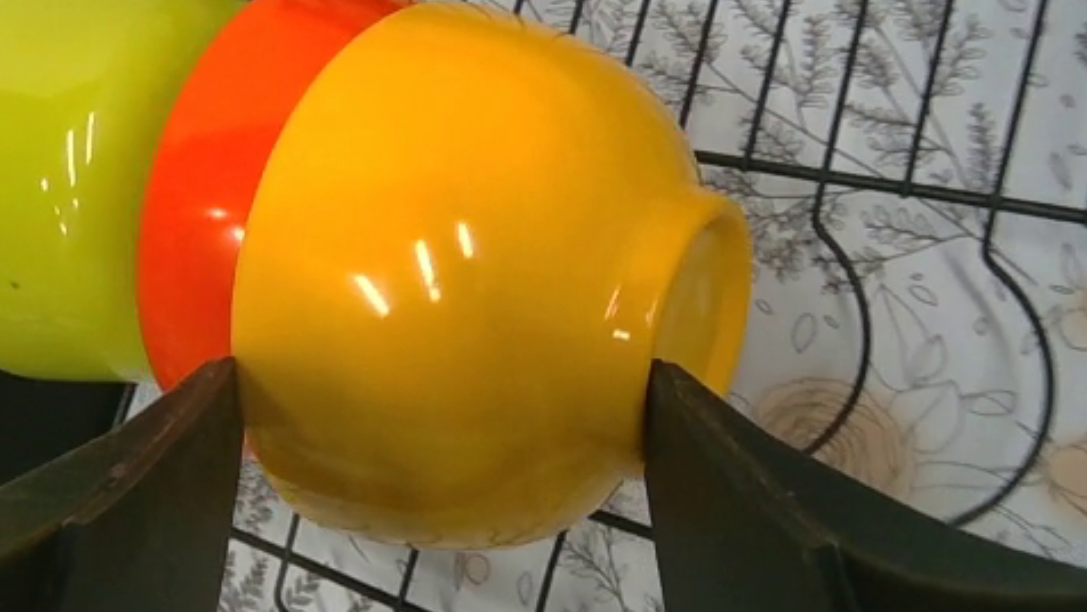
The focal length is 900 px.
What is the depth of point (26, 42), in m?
0.183
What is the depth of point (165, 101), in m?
0.184
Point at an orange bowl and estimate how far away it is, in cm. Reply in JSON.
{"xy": [254, 74], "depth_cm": 16.0}
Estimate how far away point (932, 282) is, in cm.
21.4
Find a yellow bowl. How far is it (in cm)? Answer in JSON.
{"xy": [487, 234], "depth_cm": 13.4}
